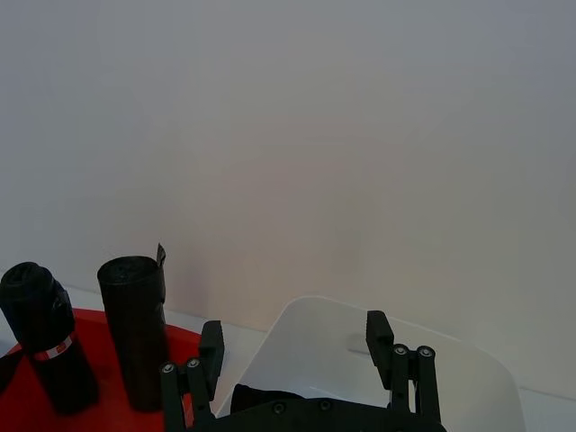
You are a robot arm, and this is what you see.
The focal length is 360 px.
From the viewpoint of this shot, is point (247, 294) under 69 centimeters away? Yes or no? Yes
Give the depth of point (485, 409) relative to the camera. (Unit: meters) Roughly 0.29 meters
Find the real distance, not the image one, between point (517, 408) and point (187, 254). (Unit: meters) Roughly 0.34 meters
